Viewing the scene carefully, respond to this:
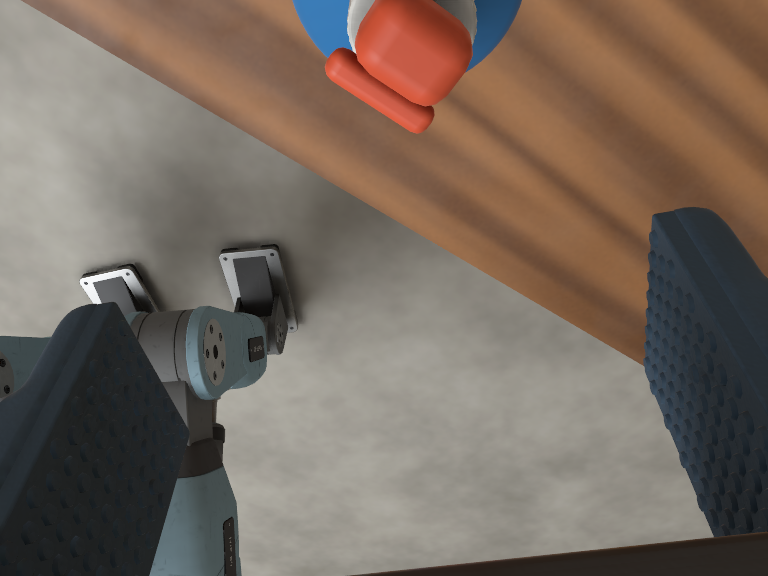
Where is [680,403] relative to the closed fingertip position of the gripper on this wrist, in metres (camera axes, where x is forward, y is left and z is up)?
(-0.019, -0.047, -0.010)

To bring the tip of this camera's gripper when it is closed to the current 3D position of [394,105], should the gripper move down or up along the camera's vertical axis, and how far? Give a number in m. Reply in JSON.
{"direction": "up", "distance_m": 0.061}

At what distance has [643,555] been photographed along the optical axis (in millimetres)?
62

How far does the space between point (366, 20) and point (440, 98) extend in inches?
1.12

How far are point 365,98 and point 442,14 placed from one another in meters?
0.03

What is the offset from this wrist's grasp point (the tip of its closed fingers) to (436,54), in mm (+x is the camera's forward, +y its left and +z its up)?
(47, -12, 70)

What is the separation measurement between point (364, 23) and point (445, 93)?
28 millimetres

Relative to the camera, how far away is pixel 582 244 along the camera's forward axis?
51.1 cm

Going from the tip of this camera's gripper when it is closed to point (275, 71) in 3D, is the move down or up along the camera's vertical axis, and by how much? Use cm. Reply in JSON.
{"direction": "up", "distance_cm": 14.6}

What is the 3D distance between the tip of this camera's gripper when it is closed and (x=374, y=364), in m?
1.50

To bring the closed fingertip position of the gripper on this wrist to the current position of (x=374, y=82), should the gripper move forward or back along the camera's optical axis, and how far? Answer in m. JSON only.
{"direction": "forward", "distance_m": 0.060}

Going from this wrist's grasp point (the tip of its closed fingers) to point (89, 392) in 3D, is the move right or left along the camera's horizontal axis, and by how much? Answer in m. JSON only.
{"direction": "left", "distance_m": 0.049}

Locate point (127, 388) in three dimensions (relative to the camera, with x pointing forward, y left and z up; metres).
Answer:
(0.124, 0.046, -0.018)

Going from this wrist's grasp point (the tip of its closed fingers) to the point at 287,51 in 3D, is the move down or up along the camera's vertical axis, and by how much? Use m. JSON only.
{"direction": "up", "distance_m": 0.156}

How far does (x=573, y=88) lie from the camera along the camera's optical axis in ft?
1.44

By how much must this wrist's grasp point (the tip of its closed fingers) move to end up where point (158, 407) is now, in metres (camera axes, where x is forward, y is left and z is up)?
(0.003, 0.045, -0.014)

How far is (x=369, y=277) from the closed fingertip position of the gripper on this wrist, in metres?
1.33

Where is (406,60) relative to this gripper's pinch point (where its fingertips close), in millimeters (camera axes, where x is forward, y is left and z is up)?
(48, -5, 69)

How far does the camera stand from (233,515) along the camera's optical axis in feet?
3.08

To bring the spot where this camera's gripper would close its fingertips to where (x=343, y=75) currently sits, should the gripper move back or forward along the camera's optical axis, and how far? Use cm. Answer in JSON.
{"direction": "forward", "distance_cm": 5.8}
